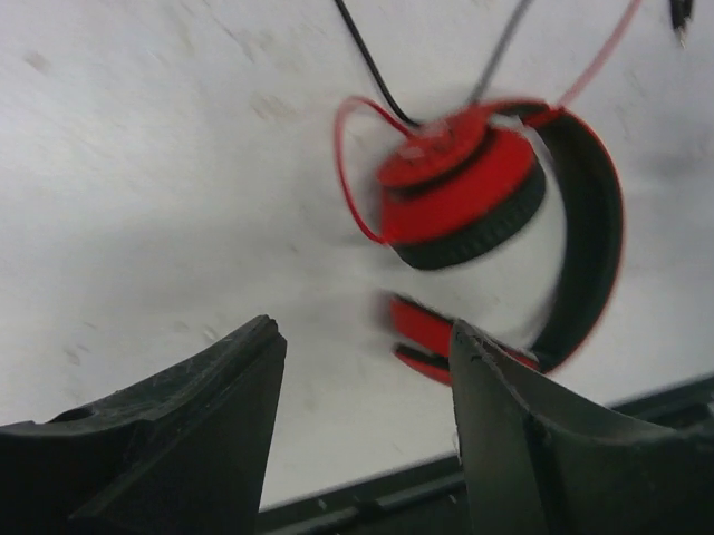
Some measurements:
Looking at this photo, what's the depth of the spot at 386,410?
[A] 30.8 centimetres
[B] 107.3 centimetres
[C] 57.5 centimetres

A

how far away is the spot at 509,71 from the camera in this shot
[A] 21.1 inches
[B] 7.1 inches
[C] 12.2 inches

C

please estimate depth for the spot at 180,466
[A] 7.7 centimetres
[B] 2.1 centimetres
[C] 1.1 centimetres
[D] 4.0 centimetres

A

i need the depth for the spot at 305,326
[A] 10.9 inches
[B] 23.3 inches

A

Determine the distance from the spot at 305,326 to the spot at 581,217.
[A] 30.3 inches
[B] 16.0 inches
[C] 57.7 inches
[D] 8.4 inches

D

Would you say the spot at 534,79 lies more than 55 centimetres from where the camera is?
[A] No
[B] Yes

A

